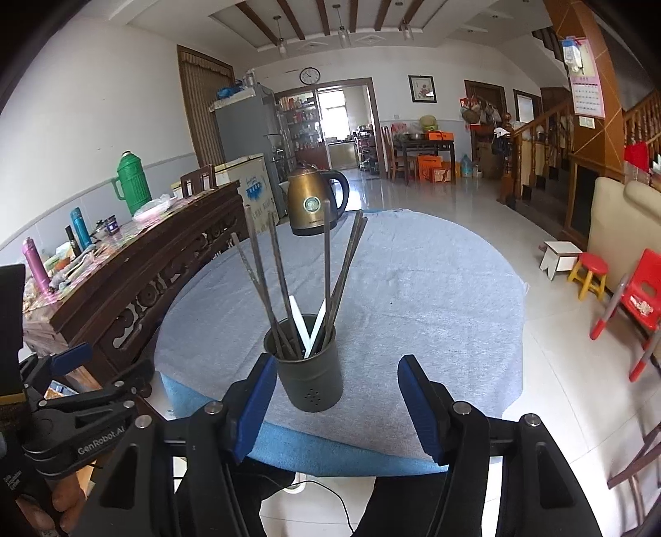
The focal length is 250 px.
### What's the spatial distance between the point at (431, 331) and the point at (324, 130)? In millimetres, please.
Approx. 4740 millimetres.

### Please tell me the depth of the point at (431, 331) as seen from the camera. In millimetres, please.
Approx. 380 millimetres.

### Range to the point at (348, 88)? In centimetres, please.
Approx. 356.8 centimetres.

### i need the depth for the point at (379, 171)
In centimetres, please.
Approx. 434.6 centimetres.

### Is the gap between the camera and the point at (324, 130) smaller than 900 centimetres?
Yes.

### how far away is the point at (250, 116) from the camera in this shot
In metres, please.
Approx. 2.349 metres.

